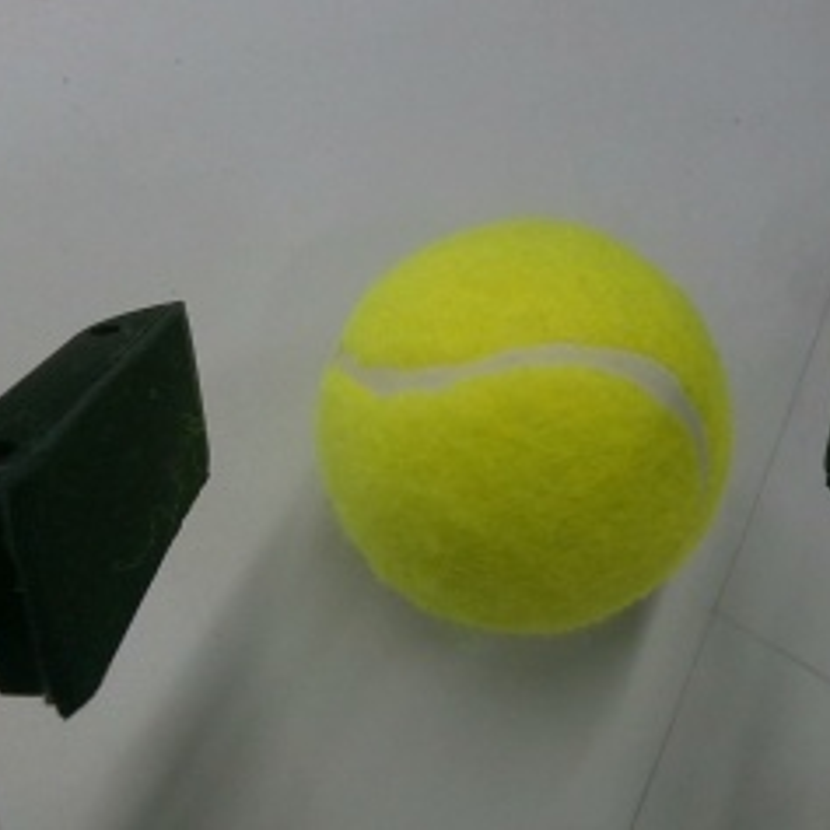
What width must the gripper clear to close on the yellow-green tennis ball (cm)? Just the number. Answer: 6.1
